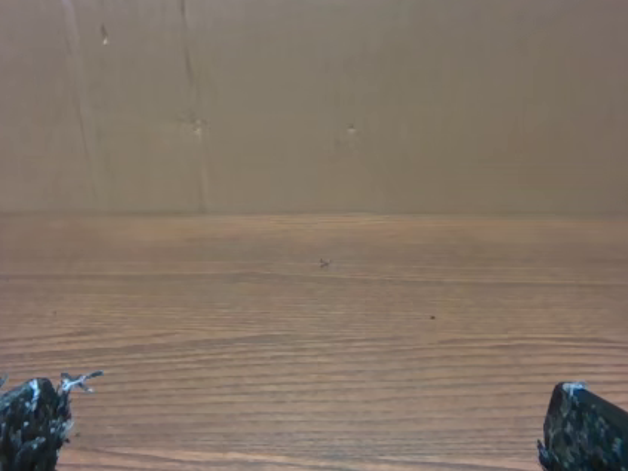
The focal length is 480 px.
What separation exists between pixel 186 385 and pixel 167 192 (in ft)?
1.12

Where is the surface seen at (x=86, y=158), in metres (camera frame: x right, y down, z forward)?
(-0.296, -0.101, 0.625)

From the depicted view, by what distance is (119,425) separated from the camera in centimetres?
32.4

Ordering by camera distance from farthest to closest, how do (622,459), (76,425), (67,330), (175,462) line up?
1. (67,330)
2. (76,425)
3. (175,462)
4. (622,459)

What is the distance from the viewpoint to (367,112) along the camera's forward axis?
0.58 m

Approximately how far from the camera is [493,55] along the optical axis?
0.54 metres

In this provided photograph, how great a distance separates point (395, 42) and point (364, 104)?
0.08 meters

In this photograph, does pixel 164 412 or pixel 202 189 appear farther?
pixel 202 189

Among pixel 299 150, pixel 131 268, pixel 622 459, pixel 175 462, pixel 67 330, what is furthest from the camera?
pixel 299 150

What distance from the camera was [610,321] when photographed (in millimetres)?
415

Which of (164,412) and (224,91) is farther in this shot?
(224,91)

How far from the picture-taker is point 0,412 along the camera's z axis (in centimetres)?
7.6

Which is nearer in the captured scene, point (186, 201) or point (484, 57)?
point (484, 57)

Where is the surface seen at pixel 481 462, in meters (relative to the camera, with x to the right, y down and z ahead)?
(0.102, 0.138, 0.294)

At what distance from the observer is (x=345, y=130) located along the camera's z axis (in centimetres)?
59.0

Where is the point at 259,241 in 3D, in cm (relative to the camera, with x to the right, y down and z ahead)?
(-6.5, 0.7, 56.8)

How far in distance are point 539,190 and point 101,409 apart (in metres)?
0.54

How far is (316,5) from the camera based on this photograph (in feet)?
1.75

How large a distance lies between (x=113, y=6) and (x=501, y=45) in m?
0.44

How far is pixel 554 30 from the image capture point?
52.8cm

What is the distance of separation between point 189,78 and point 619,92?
50.5cm

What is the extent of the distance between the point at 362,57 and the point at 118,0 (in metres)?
0.29

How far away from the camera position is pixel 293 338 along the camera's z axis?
405 mm
